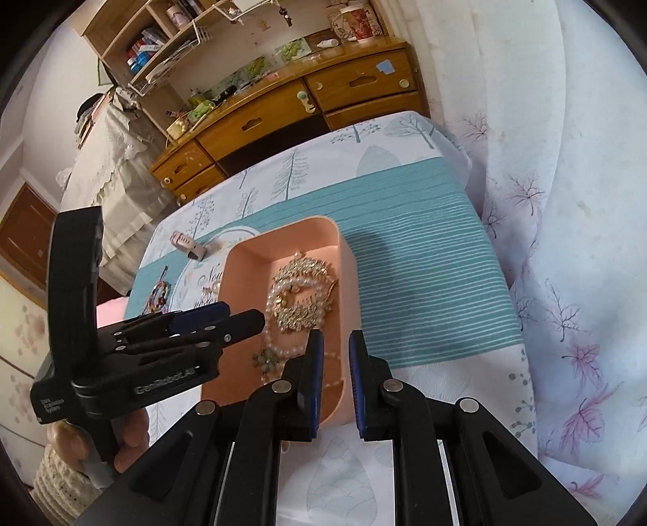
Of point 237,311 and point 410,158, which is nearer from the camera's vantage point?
point 237,311

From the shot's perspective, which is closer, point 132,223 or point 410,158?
point 410,158

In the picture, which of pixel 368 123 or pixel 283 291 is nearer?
pixel 283 291

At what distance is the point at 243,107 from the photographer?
2.199 feet

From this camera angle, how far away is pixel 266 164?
1.366 ft

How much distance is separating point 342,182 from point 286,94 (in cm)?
61.2

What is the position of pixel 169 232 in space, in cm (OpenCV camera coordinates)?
(-38.2, -10.7, 47.3)

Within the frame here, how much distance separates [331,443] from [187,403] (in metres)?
0.189

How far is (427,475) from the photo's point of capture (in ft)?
0.136

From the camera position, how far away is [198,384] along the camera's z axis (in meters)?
0.103

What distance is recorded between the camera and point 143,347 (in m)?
0.098

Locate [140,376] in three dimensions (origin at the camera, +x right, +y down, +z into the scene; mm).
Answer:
(-88, 44, 80)

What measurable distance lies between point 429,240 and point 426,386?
0.422ft

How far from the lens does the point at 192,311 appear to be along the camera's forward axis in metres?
0.184

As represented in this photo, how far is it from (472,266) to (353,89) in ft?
2.433

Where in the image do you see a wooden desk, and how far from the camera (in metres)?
[324, 101], 0.669 metres

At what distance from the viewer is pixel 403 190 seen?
0.256 m

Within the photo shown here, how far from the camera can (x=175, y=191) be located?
98.6 cm
